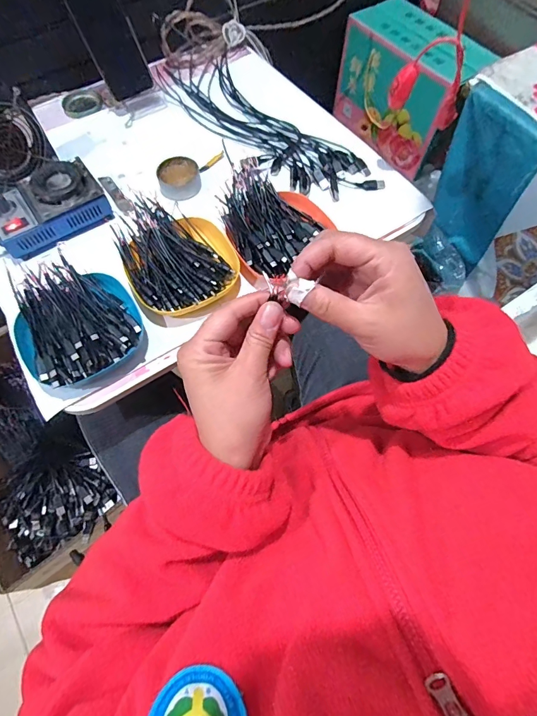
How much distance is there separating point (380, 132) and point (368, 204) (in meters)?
0.545

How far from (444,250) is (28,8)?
799 millimetres

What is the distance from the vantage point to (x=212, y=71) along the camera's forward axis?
0.701m

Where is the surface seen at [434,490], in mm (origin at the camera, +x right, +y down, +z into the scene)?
(124, 99, 283)

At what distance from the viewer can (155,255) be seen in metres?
0.493

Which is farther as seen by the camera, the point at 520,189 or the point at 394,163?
the point at 394,163

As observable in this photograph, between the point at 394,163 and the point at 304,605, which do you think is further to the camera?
the point at 394,163

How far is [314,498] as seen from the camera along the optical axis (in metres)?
0.306

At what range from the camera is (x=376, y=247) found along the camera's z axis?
247mm

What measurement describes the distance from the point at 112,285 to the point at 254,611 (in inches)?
15.83

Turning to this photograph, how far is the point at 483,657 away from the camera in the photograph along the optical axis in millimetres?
177

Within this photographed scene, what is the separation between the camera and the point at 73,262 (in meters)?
0.482

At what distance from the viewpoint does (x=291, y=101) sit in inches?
27.00

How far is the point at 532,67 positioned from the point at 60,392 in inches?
36.55

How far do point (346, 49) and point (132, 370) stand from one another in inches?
37.35

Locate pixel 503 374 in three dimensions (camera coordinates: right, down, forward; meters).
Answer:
(0.162, 0.011, 0.262)

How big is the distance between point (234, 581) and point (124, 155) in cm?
63.3

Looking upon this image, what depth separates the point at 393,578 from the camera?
8.72 inches

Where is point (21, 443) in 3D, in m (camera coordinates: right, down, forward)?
(-0.552, 0.191, 0.850)

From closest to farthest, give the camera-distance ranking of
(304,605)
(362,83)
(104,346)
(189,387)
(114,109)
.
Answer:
1. (304,605)
2. (189,387)
3. (104,346)
4. (114,109)
5. (362,83)

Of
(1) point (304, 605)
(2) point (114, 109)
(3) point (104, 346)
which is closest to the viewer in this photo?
(1) point (304, 605)

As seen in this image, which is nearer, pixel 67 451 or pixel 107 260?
pixel 107 260

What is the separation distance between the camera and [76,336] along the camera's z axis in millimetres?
438
